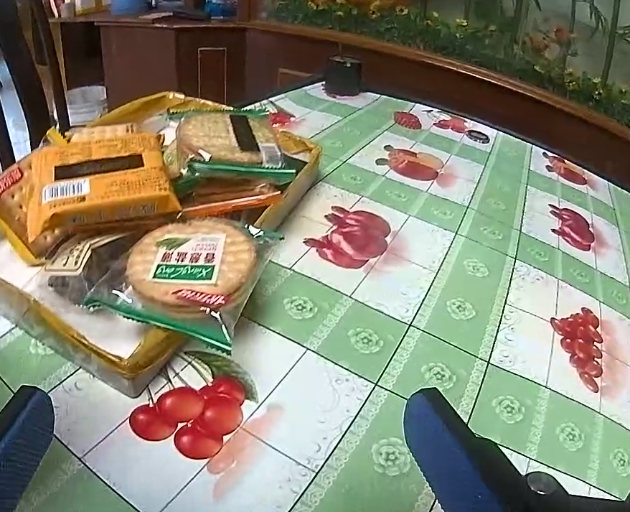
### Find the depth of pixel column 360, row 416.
It's roughly 22.9 cm from the lens.

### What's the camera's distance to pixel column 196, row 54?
Maybe 140.9 cm.

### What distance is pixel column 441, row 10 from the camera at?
The depth is 119.3 cm.

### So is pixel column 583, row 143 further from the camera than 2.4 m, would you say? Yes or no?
No.

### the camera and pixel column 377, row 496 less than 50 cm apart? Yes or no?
Yes.

